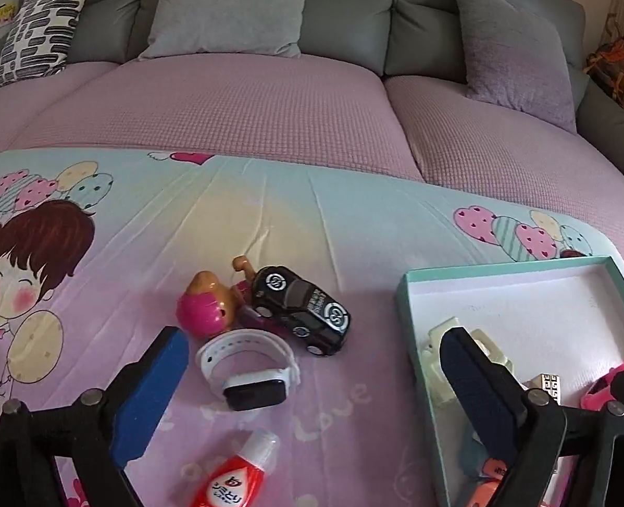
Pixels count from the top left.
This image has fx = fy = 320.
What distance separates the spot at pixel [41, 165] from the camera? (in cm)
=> Close to 30.6 centimeters.
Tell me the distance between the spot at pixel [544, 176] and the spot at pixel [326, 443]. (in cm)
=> Estimated: 52.9 centimeters.
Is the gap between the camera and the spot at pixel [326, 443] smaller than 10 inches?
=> yes
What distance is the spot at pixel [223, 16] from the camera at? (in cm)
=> 57.7 centimeters.
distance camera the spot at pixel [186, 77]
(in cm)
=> It's about 51.2 centimeters away.
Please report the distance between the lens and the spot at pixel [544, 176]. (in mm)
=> Looks like 432 millimeters.
